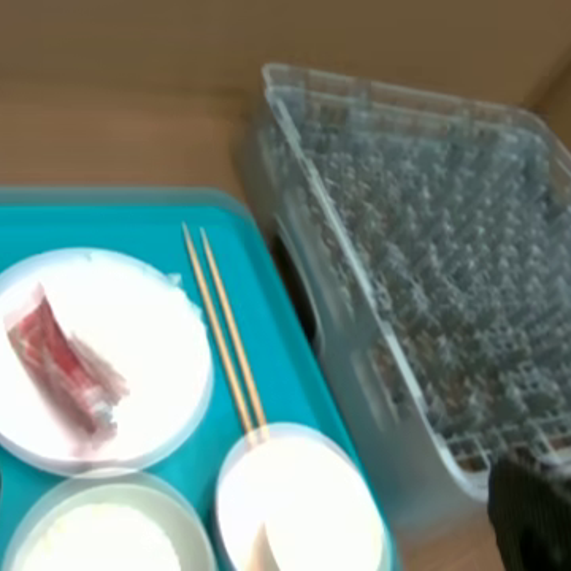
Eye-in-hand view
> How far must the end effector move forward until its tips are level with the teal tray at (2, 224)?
37 centimetres
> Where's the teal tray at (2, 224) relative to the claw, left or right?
left
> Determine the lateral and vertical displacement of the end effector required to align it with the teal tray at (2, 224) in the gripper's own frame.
22 centimetres left; 8 centimetres down
